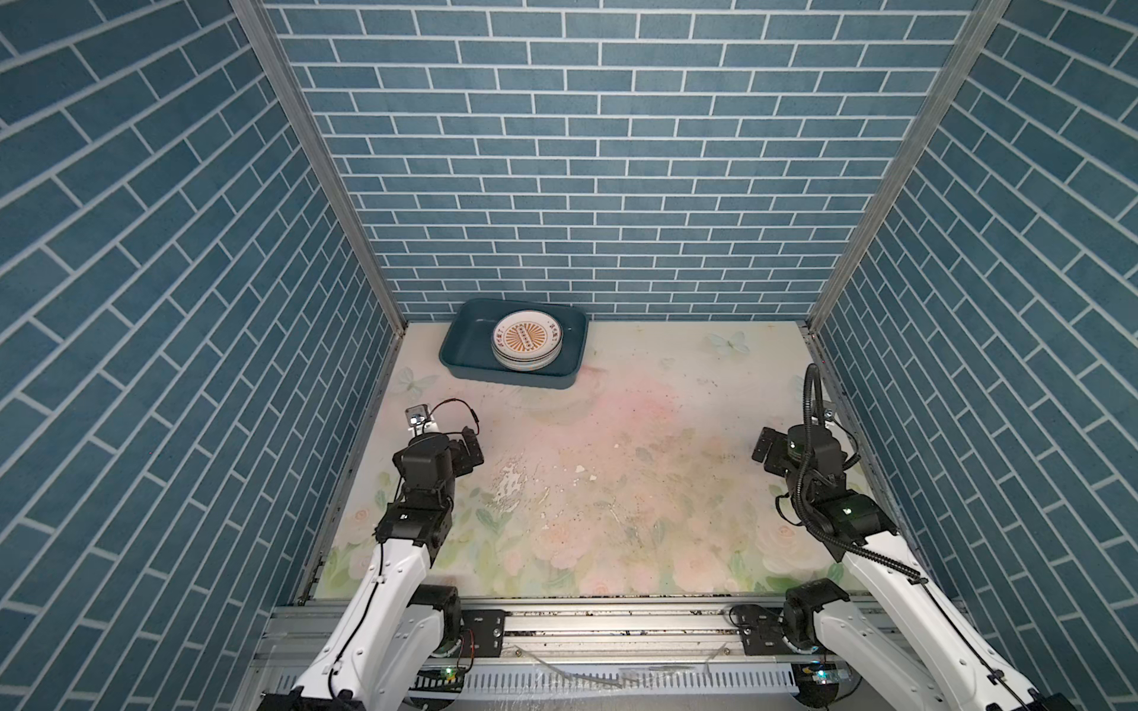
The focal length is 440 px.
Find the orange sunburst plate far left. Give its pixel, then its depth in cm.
(524, 340), 113.0 cm
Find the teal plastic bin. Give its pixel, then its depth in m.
(468, 358), 1.163 m
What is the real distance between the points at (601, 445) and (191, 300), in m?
0.757
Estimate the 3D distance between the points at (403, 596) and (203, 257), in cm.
56.7
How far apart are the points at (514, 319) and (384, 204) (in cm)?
40.3
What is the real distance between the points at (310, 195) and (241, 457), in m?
0.542
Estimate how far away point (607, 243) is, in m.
1.083
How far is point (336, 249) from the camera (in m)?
1.000
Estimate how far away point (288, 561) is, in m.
0.825
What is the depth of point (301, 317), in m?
0.862
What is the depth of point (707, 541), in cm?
85.9
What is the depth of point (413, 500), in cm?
62.7
